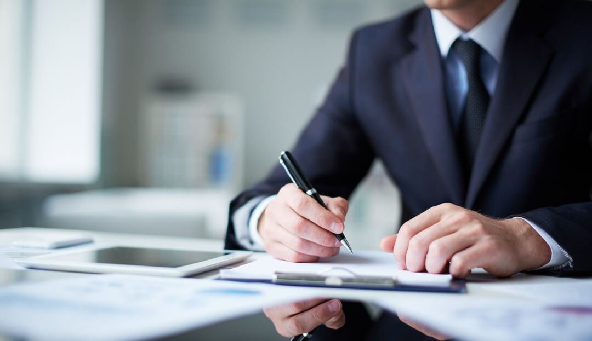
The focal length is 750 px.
Input: Point (497, 117): more than 200 centimetres from the lens or not? Reply YES or NO.
Output: NO
Input: How far is the black ballpoint pen near (305, 187) from the tablet near (134, 261)? No need to be exact.
Output: 20 centimetres
Input: Would you say the black ballpoint pen near (305, 187) is behind the suit jacket sleeve near (323, 149), depth-wise, from the camera's view? Reply YES or NO.
Output: NO
